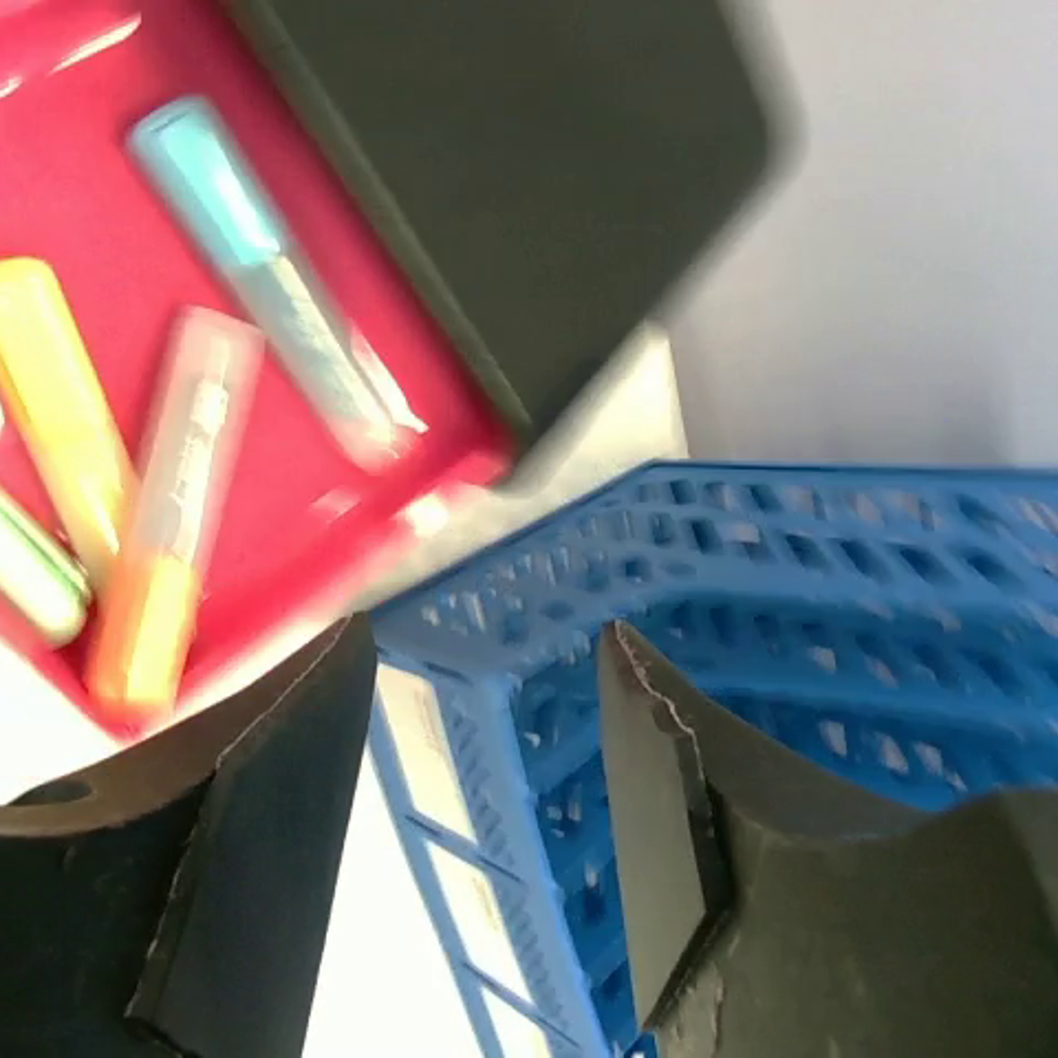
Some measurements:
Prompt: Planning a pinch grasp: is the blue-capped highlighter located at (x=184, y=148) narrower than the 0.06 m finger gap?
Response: Yes.

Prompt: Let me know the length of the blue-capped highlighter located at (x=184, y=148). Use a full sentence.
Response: At full length, the blue-capped highlighter located at (x=184, y=148) measures close to 0.124 m.

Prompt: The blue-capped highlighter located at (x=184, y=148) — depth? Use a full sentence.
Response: The estimated depth of the blue-capped highlighter located at (x=184, y=148) from the camera is 0.251 m.

